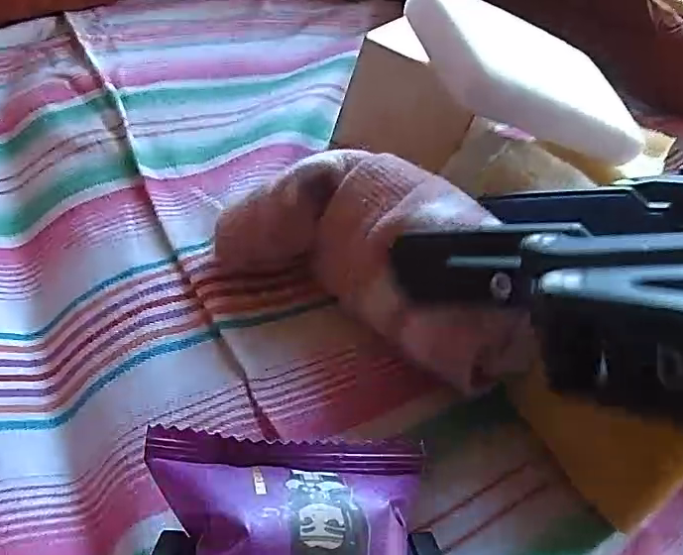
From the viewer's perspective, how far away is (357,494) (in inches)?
4.15

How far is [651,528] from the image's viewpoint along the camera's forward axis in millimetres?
155

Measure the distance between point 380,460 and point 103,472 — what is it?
0.225 feet

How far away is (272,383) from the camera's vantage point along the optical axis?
154 mm

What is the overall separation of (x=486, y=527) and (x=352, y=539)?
6.0 cm

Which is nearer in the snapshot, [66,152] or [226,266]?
[226,266]

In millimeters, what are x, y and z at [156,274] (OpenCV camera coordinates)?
(-53, -2, 172)

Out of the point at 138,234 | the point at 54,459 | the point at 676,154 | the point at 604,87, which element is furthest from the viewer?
the point at 676,154

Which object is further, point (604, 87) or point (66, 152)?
point (604, 87)

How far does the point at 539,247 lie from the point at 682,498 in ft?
0.395

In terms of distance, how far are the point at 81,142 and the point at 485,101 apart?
14.4 cm

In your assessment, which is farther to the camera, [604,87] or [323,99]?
[323,99]

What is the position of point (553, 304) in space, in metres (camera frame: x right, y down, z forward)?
(0.029, 0.003, 0.081)

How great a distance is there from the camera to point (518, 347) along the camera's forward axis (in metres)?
0.150

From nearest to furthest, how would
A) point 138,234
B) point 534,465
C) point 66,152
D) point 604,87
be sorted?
point 534,465, point 138,234, point 66,152, point 604,87

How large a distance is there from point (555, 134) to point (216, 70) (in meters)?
0.154

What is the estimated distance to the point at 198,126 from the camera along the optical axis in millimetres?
232

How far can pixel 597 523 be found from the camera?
151 mm

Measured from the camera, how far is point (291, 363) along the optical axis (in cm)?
16.0

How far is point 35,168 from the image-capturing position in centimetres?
20.5

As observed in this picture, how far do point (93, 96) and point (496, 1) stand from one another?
1.069 feet

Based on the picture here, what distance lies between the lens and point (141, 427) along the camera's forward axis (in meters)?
0.139

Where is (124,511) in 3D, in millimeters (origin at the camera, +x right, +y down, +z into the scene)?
(-50, 53, 126)
